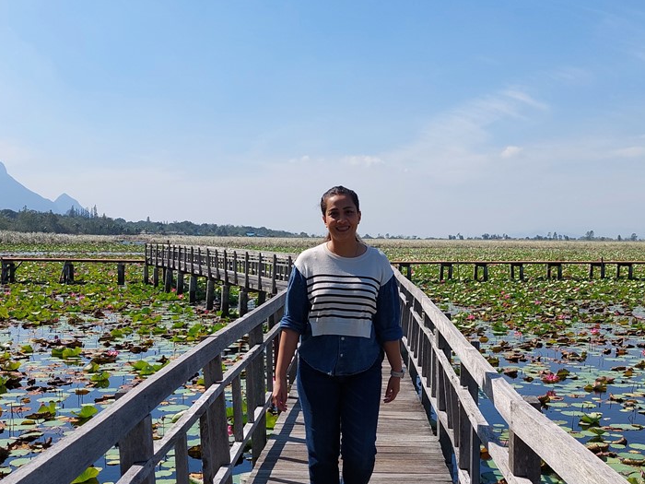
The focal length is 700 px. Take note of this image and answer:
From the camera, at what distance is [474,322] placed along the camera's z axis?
1493 cm

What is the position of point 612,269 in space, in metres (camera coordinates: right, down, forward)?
(14.81, 1.45, 35.30)

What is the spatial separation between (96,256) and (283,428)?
39.7 metres

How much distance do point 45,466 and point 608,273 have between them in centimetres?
3435

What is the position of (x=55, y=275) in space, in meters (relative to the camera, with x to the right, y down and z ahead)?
(-10.98, 1.43, 29.04)

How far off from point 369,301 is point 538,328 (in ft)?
38.3

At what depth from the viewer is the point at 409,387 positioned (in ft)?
26.3

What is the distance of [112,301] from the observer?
19.8 meters

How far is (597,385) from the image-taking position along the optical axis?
8.45m

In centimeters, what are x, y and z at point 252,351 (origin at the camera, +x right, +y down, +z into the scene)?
(-49, 78, 490)

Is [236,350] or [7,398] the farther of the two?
[236,350]

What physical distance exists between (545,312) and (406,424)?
11.8 metres

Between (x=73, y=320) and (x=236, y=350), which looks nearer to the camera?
(x=236, y=350)

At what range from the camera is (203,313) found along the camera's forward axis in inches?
752

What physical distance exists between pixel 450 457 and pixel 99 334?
361 inches

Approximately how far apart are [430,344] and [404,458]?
3.34 feet

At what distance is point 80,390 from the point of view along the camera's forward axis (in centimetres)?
850

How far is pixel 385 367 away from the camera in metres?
8.95

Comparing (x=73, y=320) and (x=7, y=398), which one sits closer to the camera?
(x=7, y=398)

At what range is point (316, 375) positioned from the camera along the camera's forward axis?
10.5ft

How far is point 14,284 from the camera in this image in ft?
80.6

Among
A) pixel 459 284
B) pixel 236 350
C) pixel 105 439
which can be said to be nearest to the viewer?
pixel 105 439

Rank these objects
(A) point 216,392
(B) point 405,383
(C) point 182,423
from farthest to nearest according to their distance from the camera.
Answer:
(B) point 405,383
(A) point 216,392
(C) point 182,423
